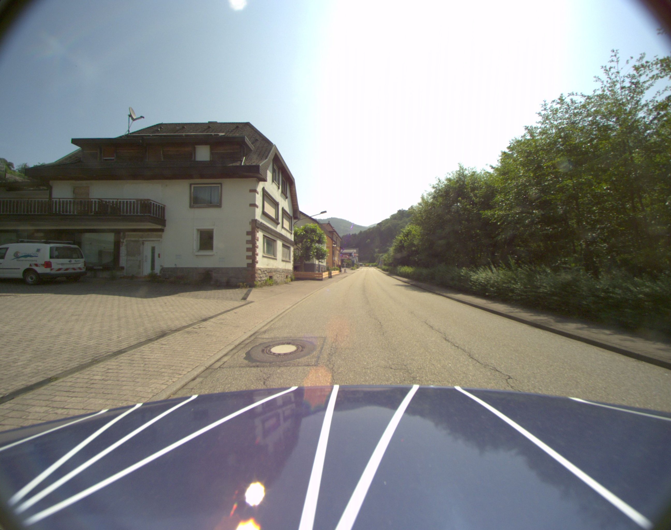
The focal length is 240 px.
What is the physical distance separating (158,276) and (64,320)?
8641 mm

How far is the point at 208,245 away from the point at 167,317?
500 inches

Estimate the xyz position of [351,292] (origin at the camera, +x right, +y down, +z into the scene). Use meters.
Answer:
(1.02, 1.67, 15.78)

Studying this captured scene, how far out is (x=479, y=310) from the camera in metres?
9.02

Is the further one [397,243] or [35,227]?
[397,243]

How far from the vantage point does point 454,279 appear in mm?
14035

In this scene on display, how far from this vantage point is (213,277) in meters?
13.6

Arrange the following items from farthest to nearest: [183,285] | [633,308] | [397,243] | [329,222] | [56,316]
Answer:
1. [329,222]
2. [397,243]
3. [183,285]
4. [56,316]
5. [633,308]

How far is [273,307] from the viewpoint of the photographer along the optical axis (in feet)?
30.7

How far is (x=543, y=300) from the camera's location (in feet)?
24.8

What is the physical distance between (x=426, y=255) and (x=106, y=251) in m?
28.2

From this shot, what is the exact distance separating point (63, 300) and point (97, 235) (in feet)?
27.0

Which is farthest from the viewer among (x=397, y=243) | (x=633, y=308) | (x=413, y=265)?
(x=397, y=243)

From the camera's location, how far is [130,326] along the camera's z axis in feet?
19.3

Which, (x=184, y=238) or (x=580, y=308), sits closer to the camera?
(x=580, y=308)

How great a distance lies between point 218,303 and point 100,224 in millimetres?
9424

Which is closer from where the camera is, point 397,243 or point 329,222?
point 397,243

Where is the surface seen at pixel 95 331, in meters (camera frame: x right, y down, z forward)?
(-5.51, 1.45, 5.37)

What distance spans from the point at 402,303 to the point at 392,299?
4.35 ft

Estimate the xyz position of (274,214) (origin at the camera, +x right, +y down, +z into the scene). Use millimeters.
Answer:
(-4618, -3915, 17353)

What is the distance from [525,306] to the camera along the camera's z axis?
28.4 feet

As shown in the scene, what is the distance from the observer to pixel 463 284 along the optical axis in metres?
13.1

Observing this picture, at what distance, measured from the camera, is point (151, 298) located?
30.8 feet
